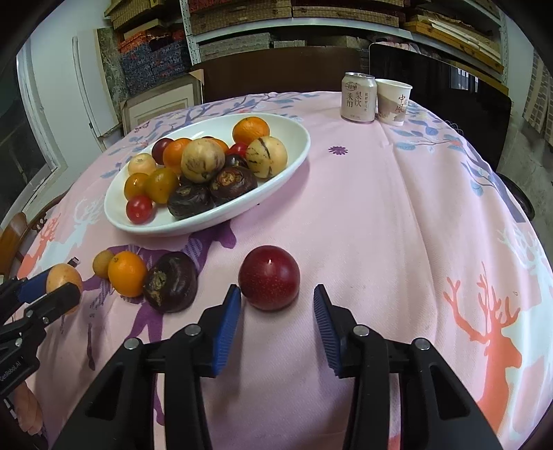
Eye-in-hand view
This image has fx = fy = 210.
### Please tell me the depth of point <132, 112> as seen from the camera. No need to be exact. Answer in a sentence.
Relative to the camera, point <132, 112> sits at a depth of 97 centimetres.

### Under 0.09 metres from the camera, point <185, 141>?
nope

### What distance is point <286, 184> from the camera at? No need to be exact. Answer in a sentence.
Point <286, 184> sits 22 centimetres from the camera.

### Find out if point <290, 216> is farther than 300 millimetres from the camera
nope

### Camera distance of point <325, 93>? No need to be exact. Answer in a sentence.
The z-distance from the camera to point <325, 93> is 45 centimetres.

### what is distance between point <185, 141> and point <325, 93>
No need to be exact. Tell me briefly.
Straight-line distance, point <185, 141> to point <325, 93>: 41 centimetres.

